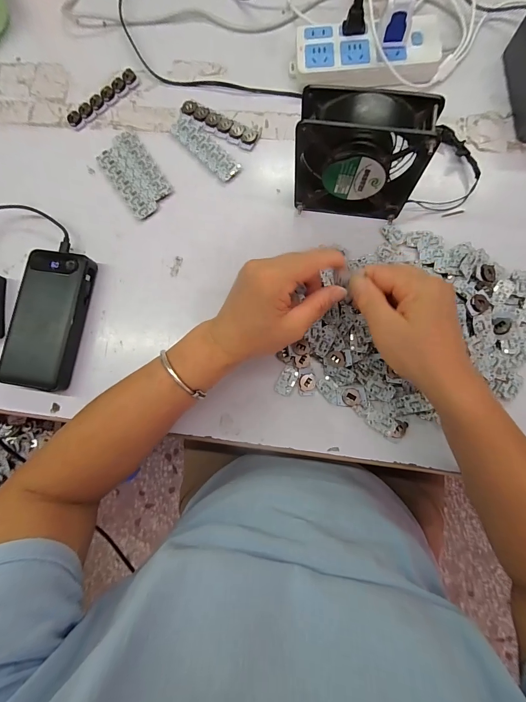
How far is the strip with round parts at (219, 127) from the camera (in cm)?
39.4
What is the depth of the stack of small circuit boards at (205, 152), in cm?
39.0
